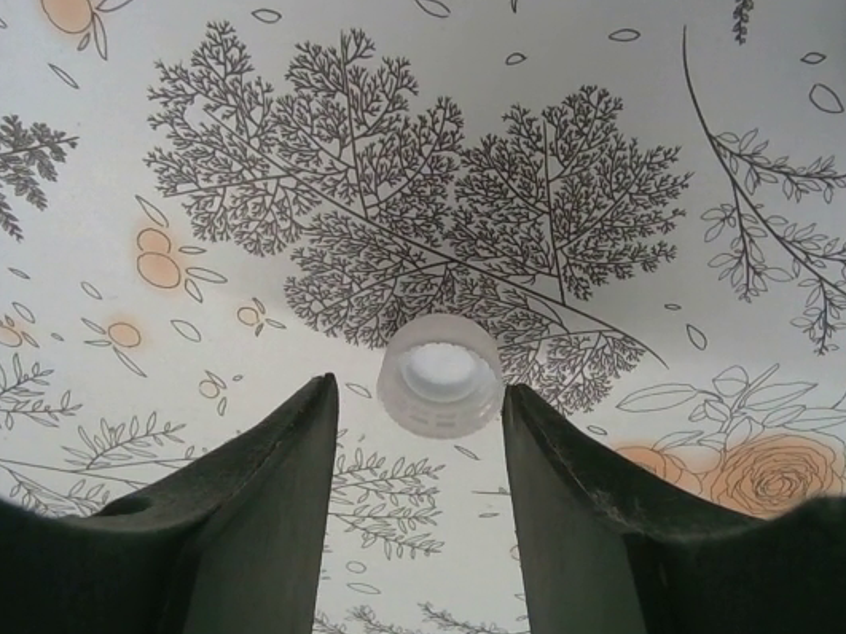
Q1. If I tell someone standing where the camera is to look right of the white bottle cap at pixel 440,381 to find the orange rose at pixel 673,464, is that correct advice?
A. yes
B. no
A1. A.

Q2. In a copy of this image mirrored left-to-right, is the white bottle cap at pixel 440,381 to the right or left of the orange rose at pixel 673,464?
A. right
B. left
A2. A.

